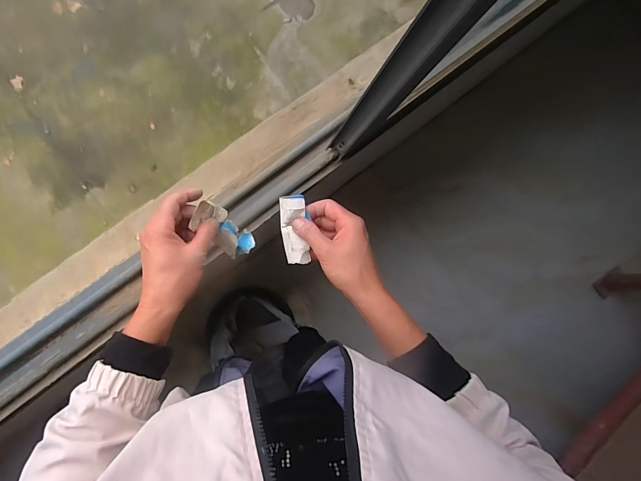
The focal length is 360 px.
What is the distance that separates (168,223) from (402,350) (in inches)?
11.55

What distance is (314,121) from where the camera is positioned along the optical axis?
607 mm

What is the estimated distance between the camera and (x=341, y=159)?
58.6 cm

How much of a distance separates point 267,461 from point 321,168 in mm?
436

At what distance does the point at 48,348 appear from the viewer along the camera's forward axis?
1.553ft

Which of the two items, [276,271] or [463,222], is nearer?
[276,271]

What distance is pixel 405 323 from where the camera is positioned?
0.41 metres

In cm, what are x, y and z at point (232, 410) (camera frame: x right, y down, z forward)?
(-7.1, 13.5, 28.3)

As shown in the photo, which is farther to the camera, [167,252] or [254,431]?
[167,252]

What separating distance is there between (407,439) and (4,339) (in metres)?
0.55

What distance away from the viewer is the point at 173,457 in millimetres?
249

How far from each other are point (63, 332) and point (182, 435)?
0.34 metres

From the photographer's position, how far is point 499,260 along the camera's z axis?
1955 millimetres

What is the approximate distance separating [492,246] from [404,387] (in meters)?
1.75

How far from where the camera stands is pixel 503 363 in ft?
6.41

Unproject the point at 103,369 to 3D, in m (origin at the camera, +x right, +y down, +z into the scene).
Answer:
(-0.210, 0.125, 0.329)

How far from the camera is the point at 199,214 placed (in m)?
0.42

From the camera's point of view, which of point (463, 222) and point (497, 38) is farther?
point (463, 222)

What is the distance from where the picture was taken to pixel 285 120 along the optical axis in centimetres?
61.5

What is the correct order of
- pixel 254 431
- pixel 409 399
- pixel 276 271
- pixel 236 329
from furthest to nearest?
pixel 276 271 → pixel 236 329 → pixel 409 399 → pixel 254 431

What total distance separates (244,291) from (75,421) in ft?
2.55

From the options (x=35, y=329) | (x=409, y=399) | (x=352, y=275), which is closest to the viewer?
(x=409, y=399)

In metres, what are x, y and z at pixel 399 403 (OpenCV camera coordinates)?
(0.066, 0.138, 0.317)
